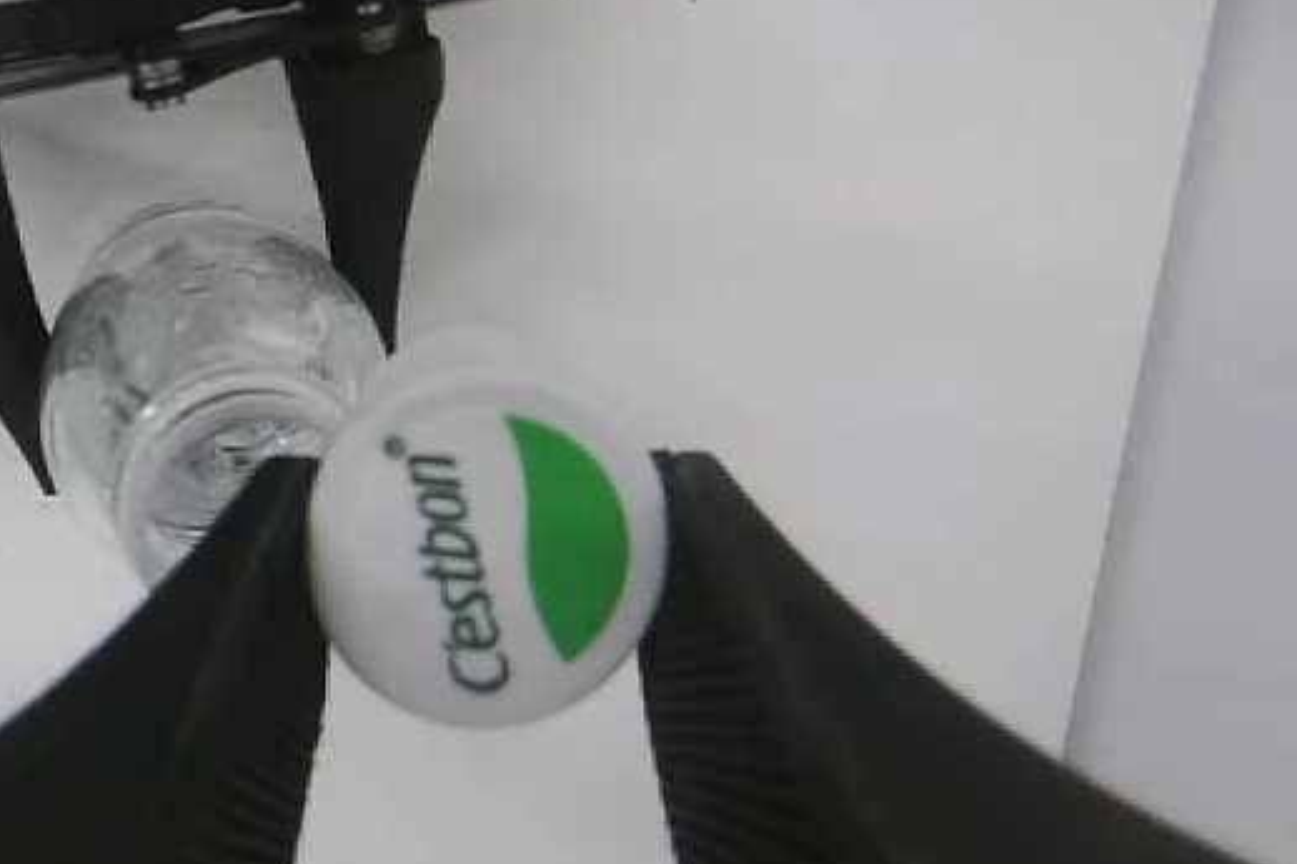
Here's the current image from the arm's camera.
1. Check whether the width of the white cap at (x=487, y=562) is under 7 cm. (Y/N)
Y
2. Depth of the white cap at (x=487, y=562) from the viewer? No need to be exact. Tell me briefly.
10 cm or so.
